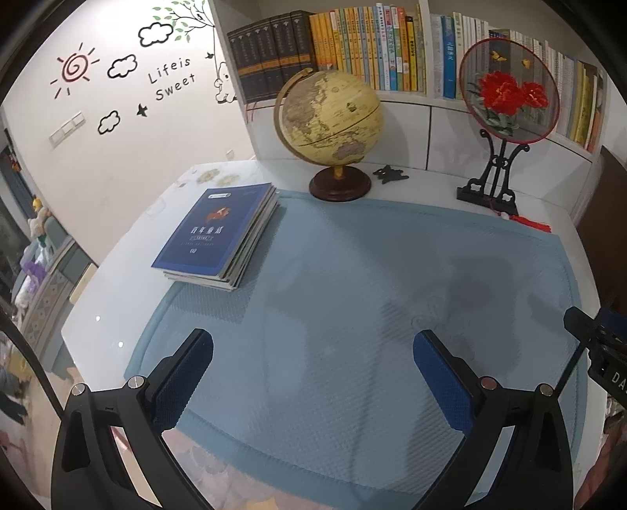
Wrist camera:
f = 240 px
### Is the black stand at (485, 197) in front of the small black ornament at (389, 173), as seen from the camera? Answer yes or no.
yes

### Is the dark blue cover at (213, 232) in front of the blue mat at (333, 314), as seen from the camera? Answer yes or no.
no

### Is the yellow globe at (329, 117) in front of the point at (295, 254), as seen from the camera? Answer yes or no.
yes

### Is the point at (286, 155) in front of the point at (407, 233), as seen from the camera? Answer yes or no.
no

